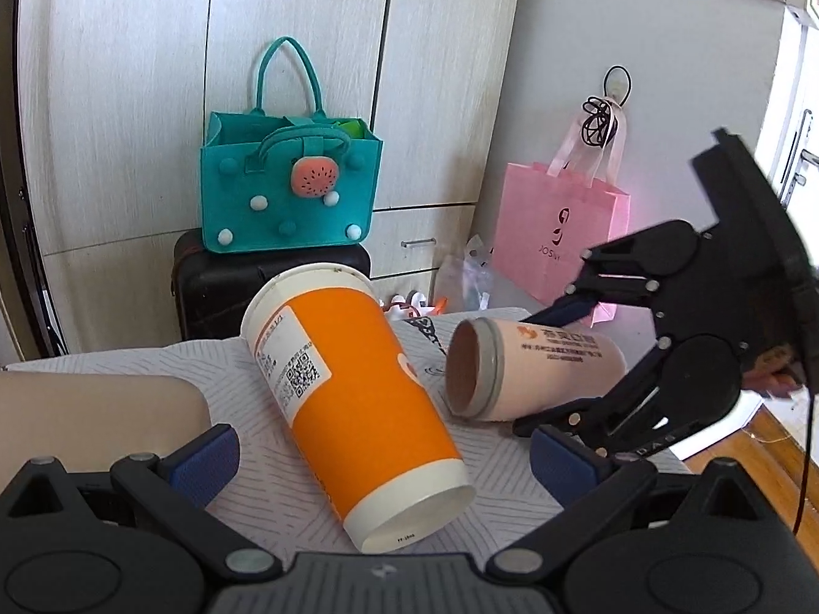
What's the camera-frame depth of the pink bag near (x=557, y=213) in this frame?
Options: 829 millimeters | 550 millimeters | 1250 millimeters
829 millimeters
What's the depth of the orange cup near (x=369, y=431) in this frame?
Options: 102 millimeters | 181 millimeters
181 millimeters
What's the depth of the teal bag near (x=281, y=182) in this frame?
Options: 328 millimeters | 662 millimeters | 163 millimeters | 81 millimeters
662 millimeters
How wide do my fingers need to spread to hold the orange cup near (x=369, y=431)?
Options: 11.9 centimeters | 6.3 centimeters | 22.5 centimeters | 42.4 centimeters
6.3 centimeters
